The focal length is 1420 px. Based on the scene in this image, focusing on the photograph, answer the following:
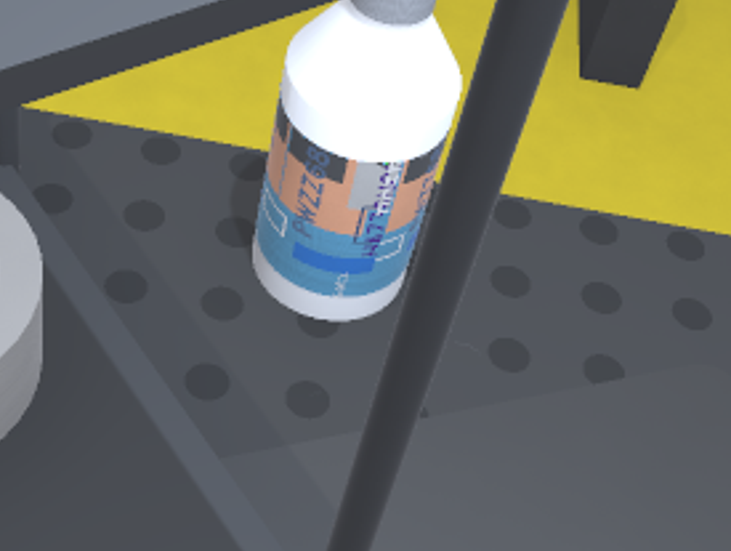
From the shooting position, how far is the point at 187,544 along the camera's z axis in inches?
18.96

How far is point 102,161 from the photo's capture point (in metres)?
0.600

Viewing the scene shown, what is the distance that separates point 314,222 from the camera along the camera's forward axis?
526 millimetres

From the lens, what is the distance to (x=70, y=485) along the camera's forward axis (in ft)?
1.600

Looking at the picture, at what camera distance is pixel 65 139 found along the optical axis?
0.604 m
